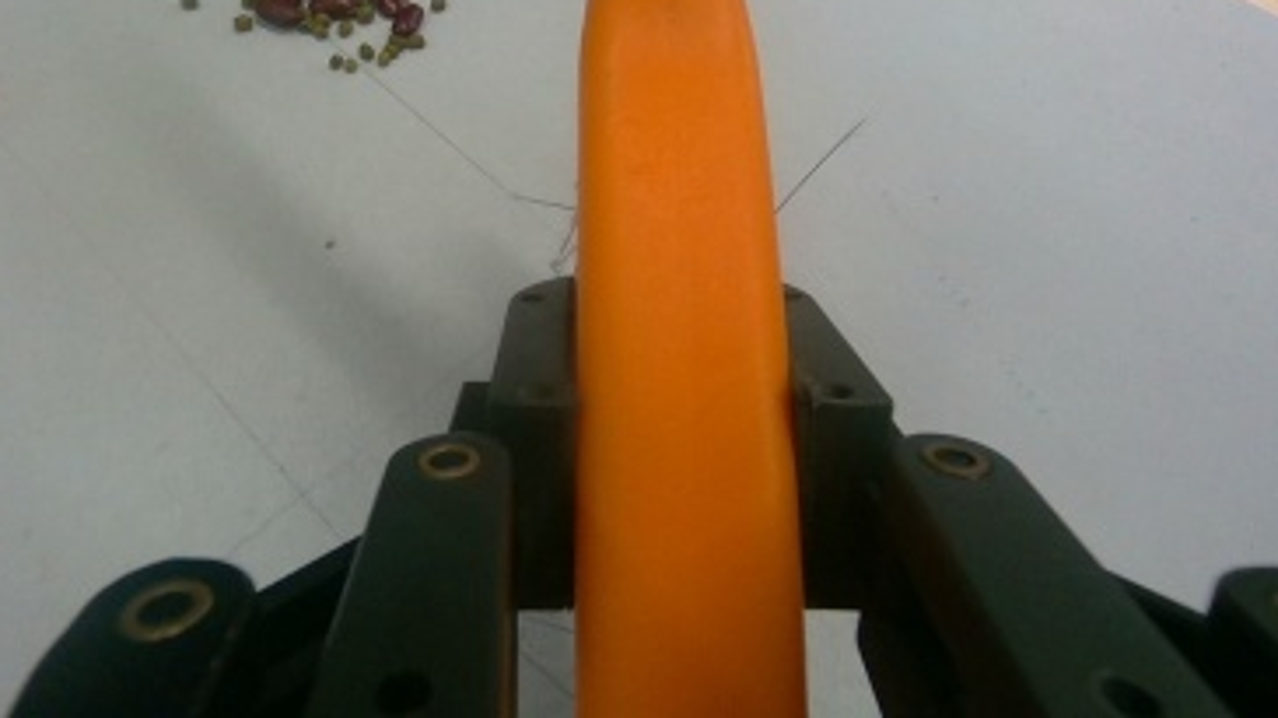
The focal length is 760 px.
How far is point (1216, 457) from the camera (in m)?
0.199
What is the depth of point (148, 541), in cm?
15.9
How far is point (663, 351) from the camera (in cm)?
8.1
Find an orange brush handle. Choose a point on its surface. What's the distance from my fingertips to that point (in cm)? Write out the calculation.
Where the fingertips would meet: at (647, 341), depth ~ 11.2 cm
Orange brush handle: at (688, 506), depth ~ 7.5 cm
Forward = object depth - fingertip depth = 7.5 - 11.2 = -3.7 cm
Right of the fingertips ~ 0.1 cm
Down from the fingertips ~ 1.4 cm
Straight-line distance = sqrt(forward**2 + right**2 + down**2) = sqrt((-3.7)**2 + 0.1**2 + 1.4**2) = 4.0 cm
